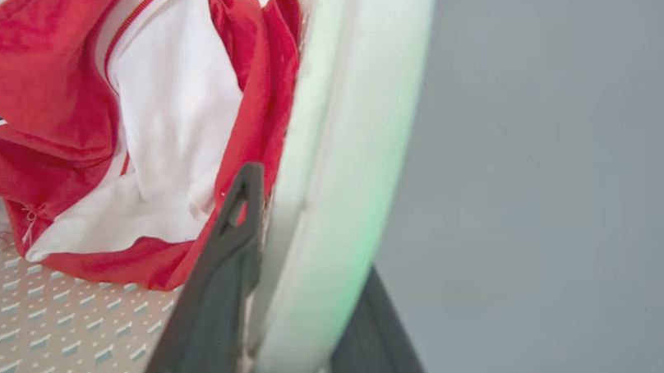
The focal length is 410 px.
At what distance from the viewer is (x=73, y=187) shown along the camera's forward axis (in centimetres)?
19.1

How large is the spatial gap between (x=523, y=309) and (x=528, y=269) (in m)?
0.025

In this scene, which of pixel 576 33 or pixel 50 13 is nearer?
pixel 50 13

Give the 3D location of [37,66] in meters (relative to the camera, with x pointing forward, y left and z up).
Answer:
(0.152, 0.125, 0.051)

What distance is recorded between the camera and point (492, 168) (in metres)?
0.264

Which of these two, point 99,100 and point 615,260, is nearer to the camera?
point 99,100

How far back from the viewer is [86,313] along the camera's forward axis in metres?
0.174

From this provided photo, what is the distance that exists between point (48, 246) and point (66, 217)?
0.016 meters

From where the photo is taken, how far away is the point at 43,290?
178 mm

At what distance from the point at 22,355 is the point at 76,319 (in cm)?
2.6

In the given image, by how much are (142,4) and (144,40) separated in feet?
0.057

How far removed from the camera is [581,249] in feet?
0.905

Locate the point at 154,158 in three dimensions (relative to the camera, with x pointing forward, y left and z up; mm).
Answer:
(189, 87, 13)

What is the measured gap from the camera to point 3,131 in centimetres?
15.8

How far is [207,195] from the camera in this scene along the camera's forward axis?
196mm

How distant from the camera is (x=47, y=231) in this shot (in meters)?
0.184

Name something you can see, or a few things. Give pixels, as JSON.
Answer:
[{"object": "handle", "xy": [358, 107]}]
